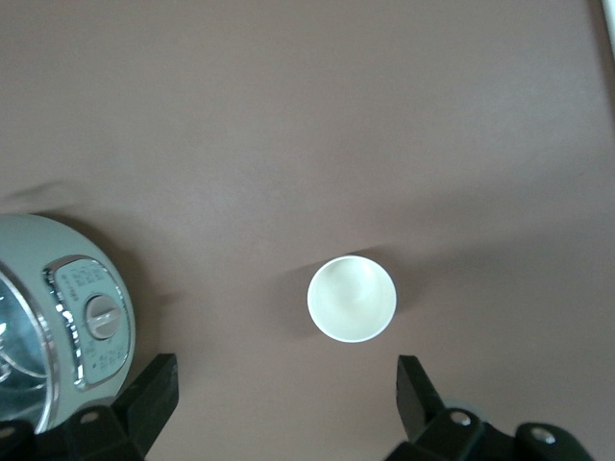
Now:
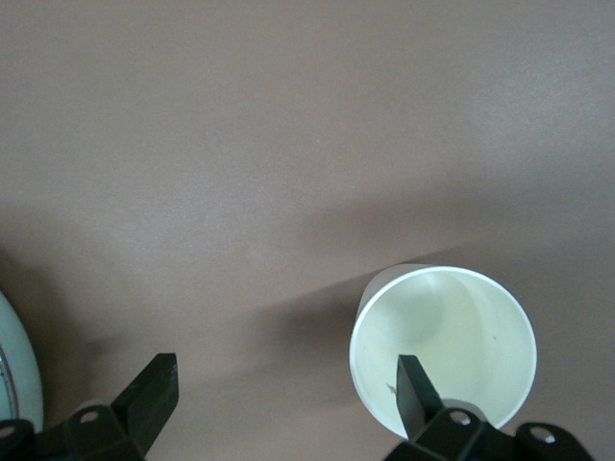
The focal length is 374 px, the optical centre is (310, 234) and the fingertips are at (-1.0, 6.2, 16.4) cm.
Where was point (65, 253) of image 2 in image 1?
[146, 241]
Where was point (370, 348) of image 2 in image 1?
[324, 299]
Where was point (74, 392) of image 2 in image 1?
[151, 324]
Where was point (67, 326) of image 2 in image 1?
[147, 285]
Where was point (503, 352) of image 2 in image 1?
[383, 305]
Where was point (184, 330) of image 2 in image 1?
[218, 290]
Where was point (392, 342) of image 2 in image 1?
[335, 297]
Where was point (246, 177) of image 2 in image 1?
[257, 200]
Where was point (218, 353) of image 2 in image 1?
[239, 304]
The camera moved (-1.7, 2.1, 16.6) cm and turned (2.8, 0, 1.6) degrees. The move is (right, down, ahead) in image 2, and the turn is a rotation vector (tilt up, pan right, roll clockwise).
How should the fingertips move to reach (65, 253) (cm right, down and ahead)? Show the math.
In image 1: (146, 241)
Lens distortion: small
With the camera's turn undone = (146, 241) rotated by (-2.8, 0, -1.6) degrees = (146, 264)
Shift in x = 146 - 65 = 81 px
Pixels from centre = 146 - 310 = -164 px
Depth = (focal length * move right - pixels from centre * move ahead) / shift = (374 * (-1.7) - (-164) * 16.6) / 81 = (-635.8 - (-2722.4)) / 81 = 2086.6 / 81 = 25.8 cm
Right of the camera ~ -17.1 cm
Down from the camera ~ 1.3 cm
From the fingertips = (right, down, depth) - fingertips = (-17.1, 1.3, 25.8) - (-1.0, 6.2, 16.4) = (-16.1, -4.9, 9.4) cm
Between the fingers? no
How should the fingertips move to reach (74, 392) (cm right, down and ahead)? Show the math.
In image 1: (151, 324)
Lens distortion: small
With the camera's turn undone = (151, 324) rotated by (-2.8, 0, -1.6) degrees = (152, 348)
Shift in x = 152 - 74 = 78 px
Pixels from centre = 152 - 310 = -158 px
Depth = (focal length * move right - pixels from centre * move ahead) / shift = (374 * (-1.7) - (-158) * 16.6) / 78 = (-635.8 - (-2622.8)) / 78 = 1987 / 78 = 25.5 cm
Right of the camera ~ -16.4 cm
Down from the camera ~ 10.9 cm
From the fingertips = (right, down, depth) - fingertips = (-16.4, 10.9, 25.5) - (-1.0, 6.2, 16.4) = (-15.4, 4.7, 9.1) cm
Between the fingers? no
